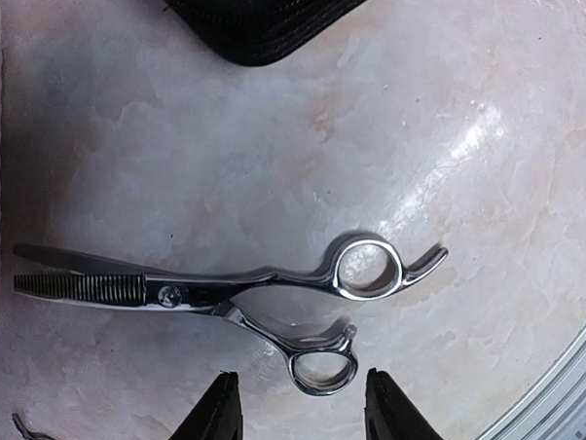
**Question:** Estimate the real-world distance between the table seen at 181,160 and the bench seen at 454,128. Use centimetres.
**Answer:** 9.5

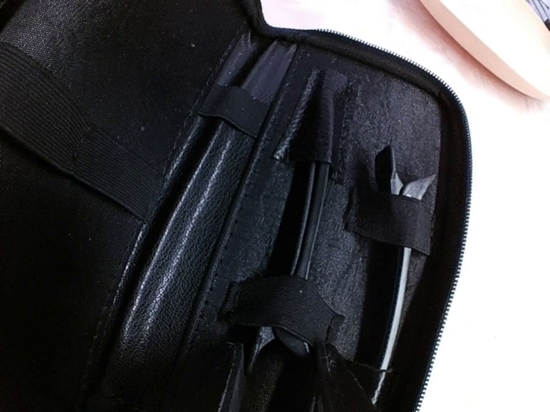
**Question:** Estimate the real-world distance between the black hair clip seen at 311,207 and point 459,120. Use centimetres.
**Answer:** 9.5

